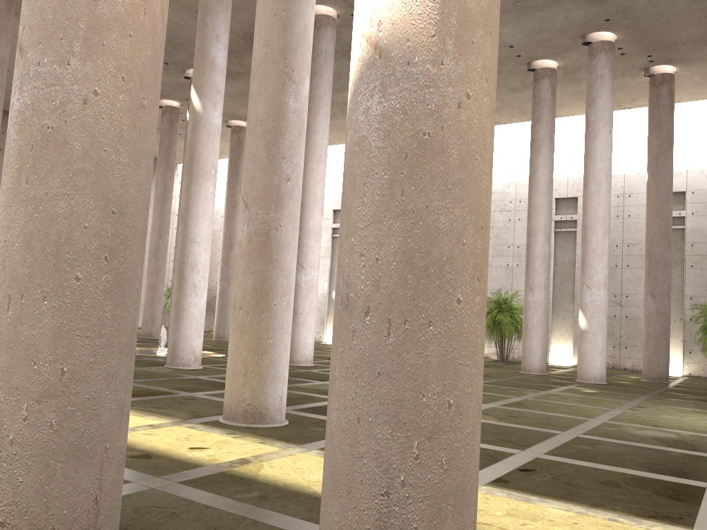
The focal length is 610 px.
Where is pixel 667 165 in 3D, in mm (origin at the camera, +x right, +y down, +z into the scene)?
(10409, -3279, 20264)

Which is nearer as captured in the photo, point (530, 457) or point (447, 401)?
point (447, 401)

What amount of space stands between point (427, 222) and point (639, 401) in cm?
1258

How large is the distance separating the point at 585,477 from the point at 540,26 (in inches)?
623

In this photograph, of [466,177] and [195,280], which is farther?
[195,280]

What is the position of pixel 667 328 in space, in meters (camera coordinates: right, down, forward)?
(10.19, 2.07, 19.85)

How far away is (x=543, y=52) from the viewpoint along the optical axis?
20.1 metres

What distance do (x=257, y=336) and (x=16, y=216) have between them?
459 centimetres

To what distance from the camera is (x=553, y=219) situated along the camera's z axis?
27337 millimetres

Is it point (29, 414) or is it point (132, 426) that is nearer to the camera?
point (29, 414)

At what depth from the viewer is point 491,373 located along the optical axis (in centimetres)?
1908

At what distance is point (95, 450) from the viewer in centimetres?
327

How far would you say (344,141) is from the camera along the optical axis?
31636 mm

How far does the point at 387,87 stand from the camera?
3.00 m

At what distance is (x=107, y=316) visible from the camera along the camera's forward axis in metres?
3.32

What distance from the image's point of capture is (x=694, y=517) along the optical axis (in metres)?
4.86

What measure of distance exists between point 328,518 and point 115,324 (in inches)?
60.8

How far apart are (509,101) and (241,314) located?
65.2 feet

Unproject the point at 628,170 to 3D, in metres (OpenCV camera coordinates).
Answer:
(11.61, -4.01, 25.84)

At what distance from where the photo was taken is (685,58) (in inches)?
782

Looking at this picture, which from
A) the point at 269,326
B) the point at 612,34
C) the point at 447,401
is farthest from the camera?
the point at 612,34

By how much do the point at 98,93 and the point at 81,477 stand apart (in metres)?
2.04

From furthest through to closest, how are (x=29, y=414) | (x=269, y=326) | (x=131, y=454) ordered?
(x=269, y=326) > (x=131, y=454) > (x=29, y=414)
